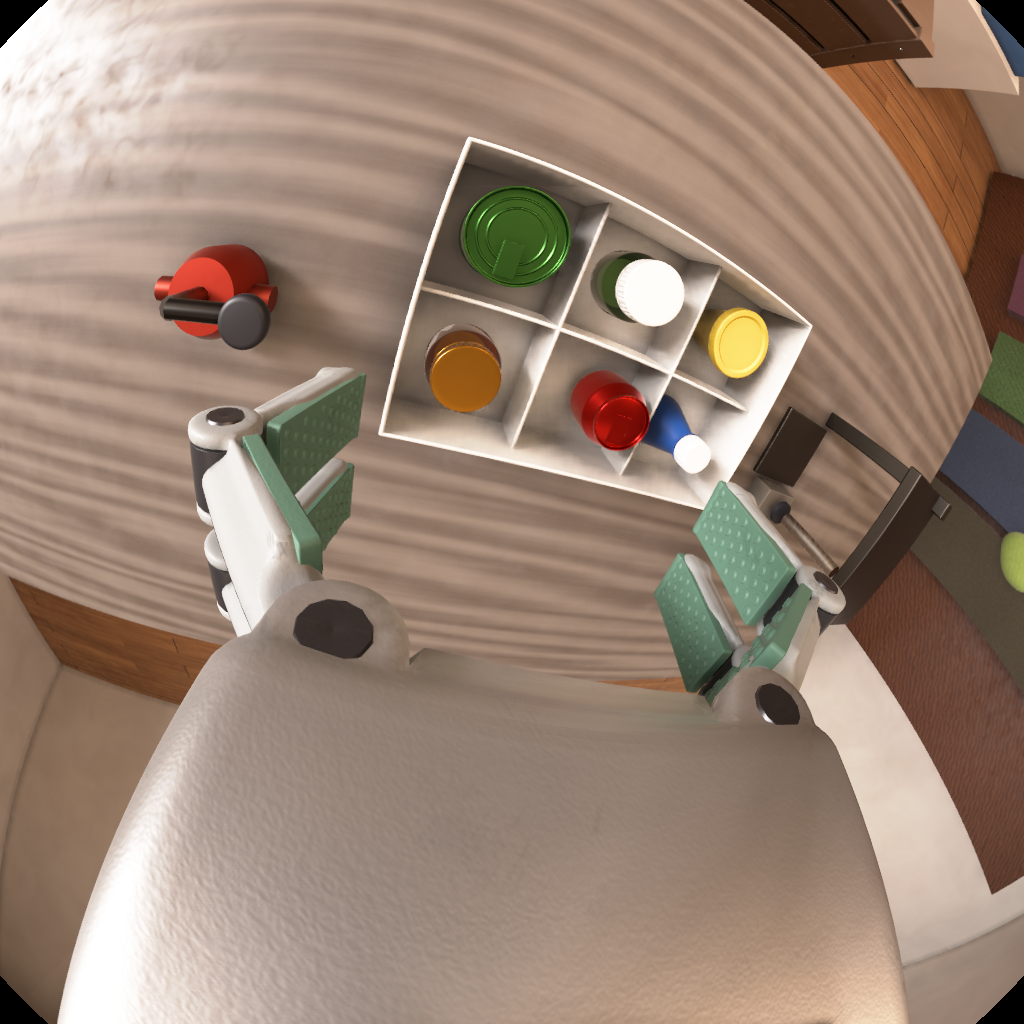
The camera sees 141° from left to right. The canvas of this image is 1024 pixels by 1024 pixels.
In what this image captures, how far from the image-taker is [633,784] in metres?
0.030

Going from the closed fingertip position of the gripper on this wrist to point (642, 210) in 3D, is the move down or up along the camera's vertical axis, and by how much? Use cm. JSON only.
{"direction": "up", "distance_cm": 18.2}

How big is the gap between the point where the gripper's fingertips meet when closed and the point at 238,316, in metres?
0.184

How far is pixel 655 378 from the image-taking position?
31.5cm

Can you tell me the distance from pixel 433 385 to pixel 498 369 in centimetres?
4.4

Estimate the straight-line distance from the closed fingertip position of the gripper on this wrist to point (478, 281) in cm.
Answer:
22.5

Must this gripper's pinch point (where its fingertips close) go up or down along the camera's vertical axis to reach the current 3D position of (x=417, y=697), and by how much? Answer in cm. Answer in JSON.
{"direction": "down", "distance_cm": 2.1}

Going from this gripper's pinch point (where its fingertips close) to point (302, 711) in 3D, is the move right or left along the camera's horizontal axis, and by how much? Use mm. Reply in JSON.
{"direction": "left", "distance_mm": 22}

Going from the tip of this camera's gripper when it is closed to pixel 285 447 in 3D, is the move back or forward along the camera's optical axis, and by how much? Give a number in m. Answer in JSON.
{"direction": "back", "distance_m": 0.053}

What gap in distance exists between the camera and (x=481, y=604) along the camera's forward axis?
49.1 centimetres

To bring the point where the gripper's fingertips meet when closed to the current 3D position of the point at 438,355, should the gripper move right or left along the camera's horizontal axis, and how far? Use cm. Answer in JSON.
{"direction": "left", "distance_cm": 5.4}

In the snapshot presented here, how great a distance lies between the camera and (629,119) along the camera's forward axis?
0.208 meters

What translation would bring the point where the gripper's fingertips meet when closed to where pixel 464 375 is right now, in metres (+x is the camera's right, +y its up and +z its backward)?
(-0.037, 0.084, -0.132)

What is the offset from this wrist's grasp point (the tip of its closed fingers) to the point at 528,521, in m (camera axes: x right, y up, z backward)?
(0.011, -0.015, -0.297)

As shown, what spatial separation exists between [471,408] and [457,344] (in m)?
0.045

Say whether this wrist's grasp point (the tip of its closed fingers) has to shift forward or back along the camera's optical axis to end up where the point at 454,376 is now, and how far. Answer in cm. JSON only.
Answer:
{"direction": "forward", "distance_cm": 13.1}

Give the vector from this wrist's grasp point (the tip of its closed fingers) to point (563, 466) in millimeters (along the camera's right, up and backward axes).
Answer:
(34, 31, -191)

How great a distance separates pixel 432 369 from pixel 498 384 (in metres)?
0.045

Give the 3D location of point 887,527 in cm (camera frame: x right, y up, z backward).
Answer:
(33.2, -1.4, -26.2)

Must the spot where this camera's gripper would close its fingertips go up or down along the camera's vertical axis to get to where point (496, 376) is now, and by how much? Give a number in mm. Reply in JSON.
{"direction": "up", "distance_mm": 85}
